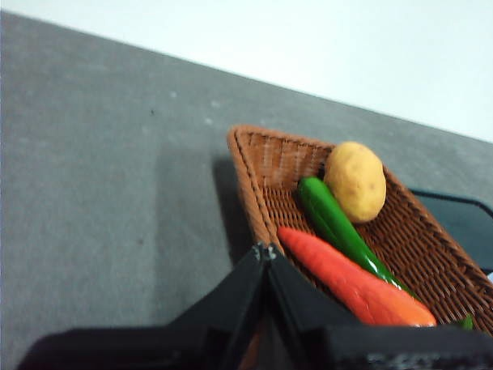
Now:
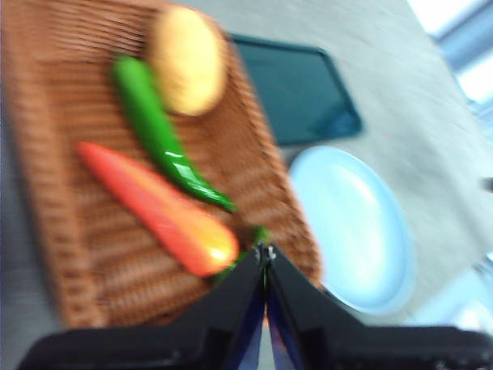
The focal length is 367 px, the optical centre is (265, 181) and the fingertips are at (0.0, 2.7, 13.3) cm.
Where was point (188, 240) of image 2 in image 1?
[386, 306]
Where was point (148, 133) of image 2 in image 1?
[332, 226]
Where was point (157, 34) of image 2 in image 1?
[334, 159]
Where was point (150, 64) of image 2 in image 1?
[330, 181]
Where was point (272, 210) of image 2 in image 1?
[474, 306]
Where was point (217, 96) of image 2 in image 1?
[383, 205]
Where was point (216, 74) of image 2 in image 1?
[382, 184]
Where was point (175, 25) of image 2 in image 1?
[347, 150]
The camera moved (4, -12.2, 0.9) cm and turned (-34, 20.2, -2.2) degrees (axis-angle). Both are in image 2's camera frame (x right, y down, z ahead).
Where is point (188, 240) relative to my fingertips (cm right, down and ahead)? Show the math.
In image 1: (386, 306)
Lens distortion: small
Without the rotation = (386, 306) rotated by (34, -20.2, 2.2) degrees = (248, 80)
Parallax in y = 80 - 240 = -160 px
Pixels from centre = 80 - 181 = -101 px
Depth = (focal length · move down - pixels from centre · move ahead) / parallax = (367 · (-12.2) - (-101) · 0.9) / (-160) = (-4477.4 - (-90.9)) / (-160) = -4386.5 / (-160) = 27.4 cm
Right of the camera = (x - centre x) · depth / focal length = (188 - 265) · 27.4 / 367 = -5.7 cm
Down from the camera = (y - centre y) · depth / focal length = (240 - 181) · 27.4 / 367 = 4.4 cm
From the fingertips = (right, down, depth) - fingertips = (-5.7, 4.4, 27.4) - (0.0, 2.7, 13.3) = (-5.7, 1.7, 14.1) cm
If I closed now, would that point be between the fingertips? no
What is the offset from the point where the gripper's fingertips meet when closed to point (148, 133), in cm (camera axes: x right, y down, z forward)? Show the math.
In image 1: (332, 226)
Lens distortion: small
Without the rotation = (332, 226) rotated by (34, -20.2, 2.2) degrees = (200, -8)
Parallax in y = -8 - 133 = -141 px
Pixels from centre = -8 - 181 = -189 px
Depth = (focal length · move down - pixels from centre · move ahead) / parallax = (367 · (-12.2) - (-189) · 0.9) / (-141) = (-4477.4 - (-170.1)) / (-141) = -4307.3 / (-141) = 30.5 cm
Right of the camera = (x - centre x) · depth / focal length = (148 - 265) · 30.5 / 367 = -9.7 cm
Down from the camera = (y - centre y) · depth / focal length = (133 - 181) · 30.5 / 367 = -4.0 cm
From the fingertips = (right, down, depth) - fingertips = (-9.7, -4.0, 30.5) - (0.0, 2.7, 13.3) = (-9.7, -6.7, 17.2) cm
If I closed now, would that point be between the fingertips? no
